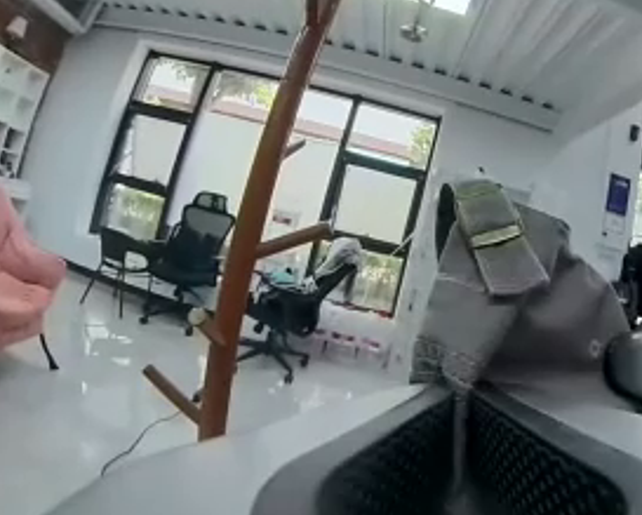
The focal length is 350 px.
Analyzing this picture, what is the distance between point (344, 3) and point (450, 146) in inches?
66.64

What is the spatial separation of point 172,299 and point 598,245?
4.33m

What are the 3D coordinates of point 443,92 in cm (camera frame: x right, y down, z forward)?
(113.0, -164.3, 311.5)

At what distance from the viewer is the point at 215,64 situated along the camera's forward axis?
3822mm

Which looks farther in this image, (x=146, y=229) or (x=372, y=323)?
(x=146, y=229)

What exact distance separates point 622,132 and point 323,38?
14.150 ft

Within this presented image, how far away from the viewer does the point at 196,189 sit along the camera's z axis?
3887 mm

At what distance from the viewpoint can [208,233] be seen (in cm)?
341.3

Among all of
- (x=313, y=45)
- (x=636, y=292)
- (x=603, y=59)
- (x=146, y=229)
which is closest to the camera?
(x=313, y=45)

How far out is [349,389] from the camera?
2657 millimetres

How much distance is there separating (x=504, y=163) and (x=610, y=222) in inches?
56.31

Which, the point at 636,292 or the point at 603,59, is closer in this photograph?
the point at 603,59

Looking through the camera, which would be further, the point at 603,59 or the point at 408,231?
the point at 408,231

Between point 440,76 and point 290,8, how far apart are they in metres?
1.59

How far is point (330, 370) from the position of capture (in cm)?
297.1

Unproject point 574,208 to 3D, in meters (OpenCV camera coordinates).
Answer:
(2.618, -0.474, 3.019)

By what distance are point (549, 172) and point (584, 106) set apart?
0.84 m

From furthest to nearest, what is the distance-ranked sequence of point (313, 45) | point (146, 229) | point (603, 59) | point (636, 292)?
point (146, 229)
point (636, 292)
point (603, 59)
point (313, 45)

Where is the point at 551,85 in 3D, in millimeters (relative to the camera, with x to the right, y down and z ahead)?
(2045, -1609, 2530)

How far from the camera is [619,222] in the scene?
292.1 cm

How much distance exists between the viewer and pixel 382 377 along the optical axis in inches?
117.52

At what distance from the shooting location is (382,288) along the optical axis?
3654 millimetres

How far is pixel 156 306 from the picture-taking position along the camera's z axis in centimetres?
343.2
